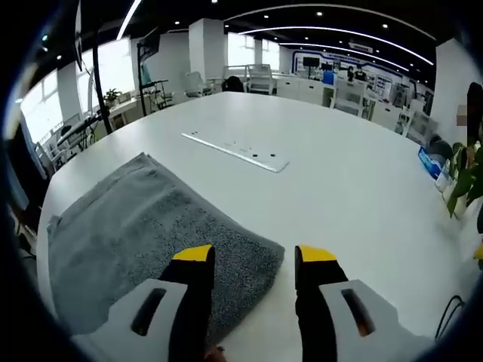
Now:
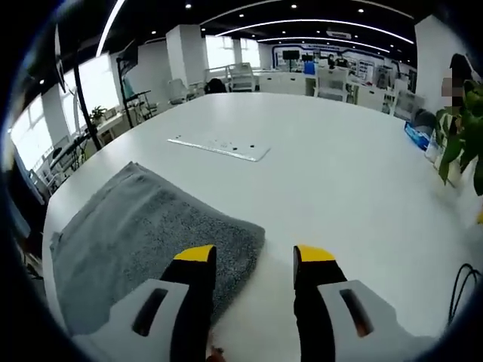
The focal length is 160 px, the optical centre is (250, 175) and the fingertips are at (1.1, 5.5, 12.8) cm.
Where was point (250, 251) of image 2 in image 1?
[270, 270]
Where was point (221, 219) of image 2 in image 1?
[240, 233]
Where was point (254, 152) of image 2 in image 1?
[274, 162]
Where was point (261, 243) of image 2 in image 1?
[280, 261]
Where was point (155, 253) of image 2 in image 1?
[164, 259]
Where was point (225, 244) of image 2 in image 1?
[242, 260]
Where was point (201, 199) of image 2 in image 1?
[220, 208]
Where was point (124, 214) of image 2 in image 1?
[131, 210]
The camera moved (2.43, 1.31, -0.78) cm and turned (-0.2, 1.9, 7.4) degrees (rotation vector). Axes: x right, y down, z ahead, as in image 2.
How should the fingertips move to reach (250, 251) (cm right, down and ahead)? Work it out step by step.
Same point in image 1: (270, 270)
Lens distortion: too large to triangulate
Depth ≈ 13.6 cm
Right of the camera ≈ 0.0 cm
Down from the camera ≈ 7.1 cm
From the fingertips = (right, down, depth) − fingertips = (0.0, 7.1, 13.6) − (1.1, 5.5, 12.8) = (-1.1, 1.6, 0.8) cm
Between the fingers? maybe
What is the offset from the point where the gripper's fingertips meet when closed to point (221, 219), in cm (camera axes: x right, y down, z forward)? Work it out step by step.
Same point in image 1: (240, 233)
Lens distortion: small
With the camera's turn undone = (240, 233) rotated by (0.2, -1.9, -7.4) degrees = (242, 234)
Disparity in x = 242 − 221 = 21 px
Pixels from centre = 242 − 250 = -8 px
Depth = (focal length × move right − pixels from centre × move ahead) ÷ disparity = (160 × 2.43 − (-8) × (-0.78)) ÷ 21 = (388.8 − 6.24) ÷ 21 = 382.56 ÷ 21 = 18.2 cm
Right of the camera ≈ -3.4 cm
Down from the camera ≈ 5.3 cm
From the fingertips = (right, down, depth) − fingertips = (-3.4, 5.3, 18.2) − (1.1, 5.5, 12.8) = (-4.5, -0.2, 5.4) cm
Between the fingers? no
